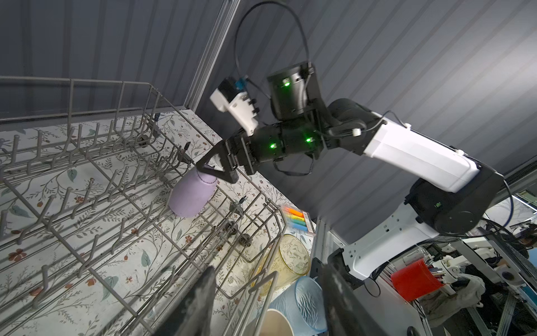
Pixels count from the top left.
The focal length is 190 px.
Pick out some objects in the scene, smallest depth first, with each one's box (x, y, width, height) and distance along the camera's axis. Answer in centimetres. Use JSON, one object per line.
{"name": "clear yellow glass", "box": [255, 234, 56, 62], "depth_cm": 38.0}
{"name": "metal dish rack", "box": [0, 76, 285, 259], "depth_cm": 48.2}
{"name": "red bucket", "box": [391, 259, 52, 43], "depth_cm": 75.3}

